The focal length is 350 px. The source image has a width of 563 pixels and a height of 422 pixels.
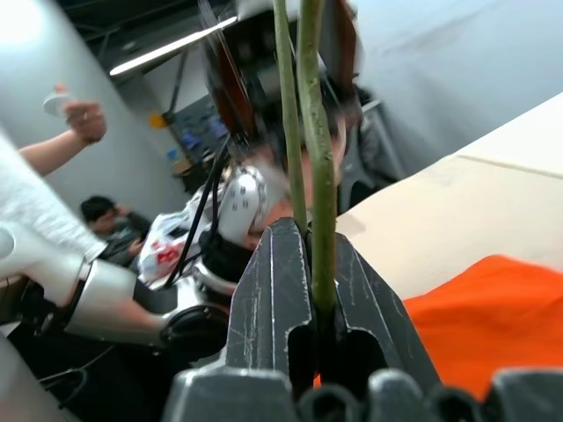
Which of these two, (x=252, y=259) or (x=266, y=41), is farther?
(x=266, y=41)

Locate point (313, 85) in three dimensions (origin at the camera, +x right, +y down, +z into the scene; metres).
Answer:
(0.007, -0.024, 0.067)

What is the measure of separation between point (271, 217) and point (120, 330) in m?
0.162

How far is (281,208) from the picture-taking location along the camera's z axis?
0.890 ft

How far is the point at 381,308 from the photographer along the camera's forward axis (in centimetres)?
6.3

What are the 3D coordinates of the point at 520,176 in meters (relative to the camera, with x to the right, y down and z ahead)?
(0.337, -0.048, 0.476)

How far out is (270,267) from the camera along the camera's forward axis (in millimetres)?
69

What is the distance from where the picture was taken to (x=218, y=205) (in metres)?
0.297

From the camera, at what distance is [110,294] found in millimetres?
291

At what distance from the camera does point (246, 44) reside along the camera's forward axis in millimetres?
181

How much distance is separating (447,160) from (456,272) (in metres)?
0.335

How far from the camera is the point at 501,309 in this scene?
0.267 meters

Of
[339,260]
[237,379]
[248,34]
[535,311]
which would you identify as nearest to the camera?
[237,379]

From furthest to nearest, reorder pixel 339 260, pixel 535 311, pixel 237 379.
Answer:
pixel 535 311 → pixel 339 260 → pixel 237 379

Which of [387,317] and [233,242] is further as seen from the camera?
[233,242]

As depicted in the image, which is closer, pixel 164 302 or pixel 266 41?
pixel 266 41

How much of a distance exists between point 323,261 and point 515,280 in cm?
29.3

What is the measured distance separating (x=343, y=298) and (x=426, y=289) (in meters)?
0.351

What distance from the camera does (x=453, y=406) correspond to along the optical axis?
47 millimetres

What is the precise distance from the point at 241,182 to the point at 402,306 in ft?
0.738

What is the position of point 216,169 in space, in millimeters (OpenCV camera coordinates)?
(-51, -35, 294)

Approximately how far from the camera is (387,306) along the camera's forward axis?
6.3cm

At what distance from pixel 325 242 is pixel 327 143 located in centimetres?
1.8
